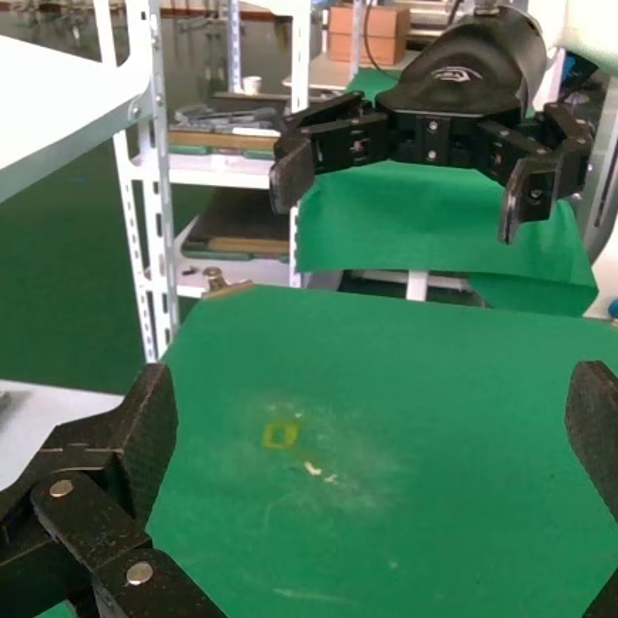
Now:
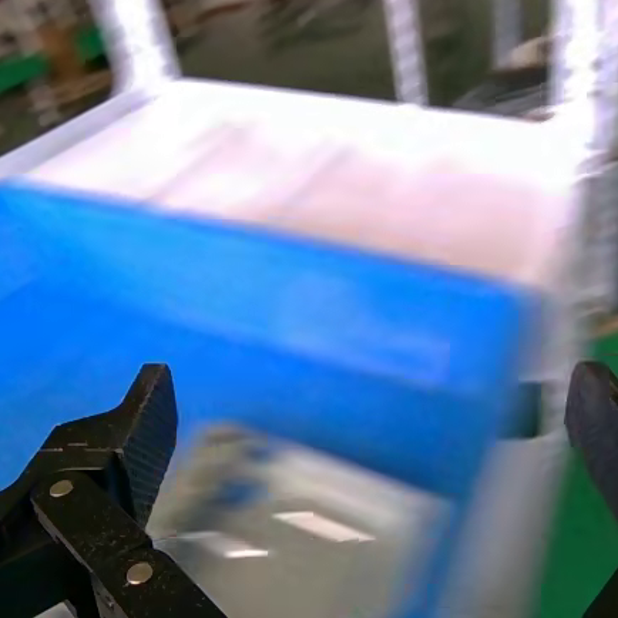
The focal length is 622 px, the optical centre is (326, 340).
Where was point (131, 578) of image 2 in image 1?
on the gripper
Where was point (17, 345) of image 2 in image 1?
out of view
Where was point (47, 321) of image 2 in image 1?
out of view
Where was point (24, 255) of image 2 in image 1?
out of view
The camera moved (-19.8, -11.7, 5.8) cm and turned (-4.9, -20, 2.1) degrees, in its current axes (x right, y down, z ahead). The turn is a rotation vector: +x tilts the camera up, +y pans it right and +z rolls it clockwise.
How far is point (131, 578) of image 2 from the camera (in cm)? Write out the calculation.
Same point in image 1: it moves with the camera, so can't triangulate
Estimated depth ≈ 8.8 cm
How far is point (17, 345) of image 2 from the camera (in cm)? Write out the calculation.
Same point in image 1: out of view, so can't triangulate
Estimated depth ≈ 47.1 cm
